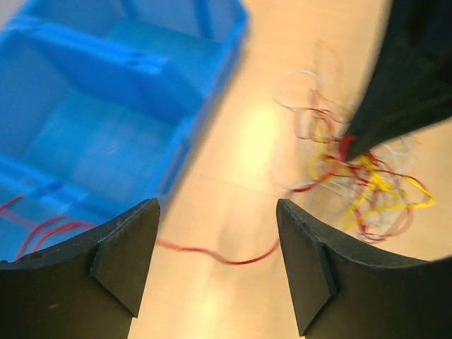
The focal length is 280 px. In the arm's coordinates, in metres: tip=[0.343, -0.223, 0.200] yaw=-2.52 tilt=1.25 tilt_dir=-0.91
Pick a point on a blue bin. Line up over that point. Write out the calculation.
Blue bin: pixel (111, 84)
Going straight down, the gripper lands at: (243, 242)
Error right in the picture ~ -0.147 m
Error up in the picture ~ 0.180 m
Picture right, in the arm's axes = (cos(yaw), sin(yaw)) = (cos(-2.52), sin(-2.52)) = (-0.813, -0.582)
Picture up, in the arm's axes = (-sin(yaw), cos(yaw)) = (0.582, -0.813)
Move = error right * picture right + error up * picture up = -0.147 * (-0.813, -0.582) + 0.180 * (0.582, -0.813) = (0.224, -0.061) m
New position = tip + move = (0.343, -0.223) + (0.224, -0.061) = (0.567, -0.284) m
Distance to move = sqrt(0.224**2 + (-0.061)**2) = 0.232 m
Lined up before moving (within 0.02 m)? 0.232 >= 0.02, so no
